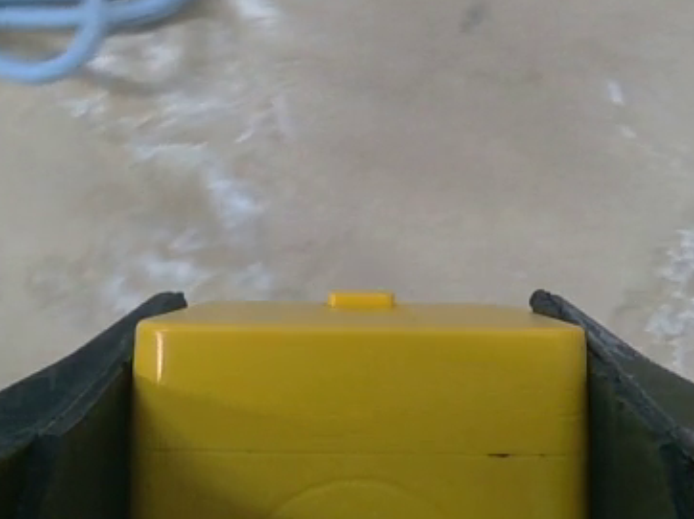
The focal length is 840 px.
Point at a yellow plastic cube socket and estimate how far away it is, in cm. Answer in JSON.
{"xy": [361, 426], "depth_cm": 10.3}
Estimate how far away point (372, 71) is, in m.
0.289
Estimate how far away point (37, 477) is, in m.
0.077
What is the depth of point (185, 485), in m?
0.101
